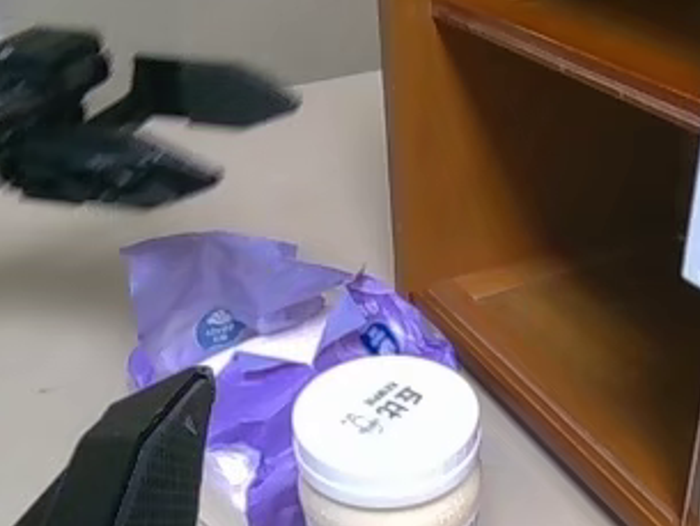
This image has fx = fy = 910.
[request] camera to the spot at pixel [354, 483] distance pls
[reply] 24.8 cm.
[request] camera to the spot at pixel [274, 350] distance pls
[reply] 33.6 cm.
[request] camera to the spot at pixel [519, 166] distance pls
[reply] 43.3 cm.
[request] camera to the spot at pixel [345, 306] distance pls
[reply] 34.6 cm.
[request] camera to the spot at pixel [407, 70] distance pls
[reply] 39.2 cm.
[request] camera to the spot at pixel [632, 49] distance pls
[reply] 29.7 cm.
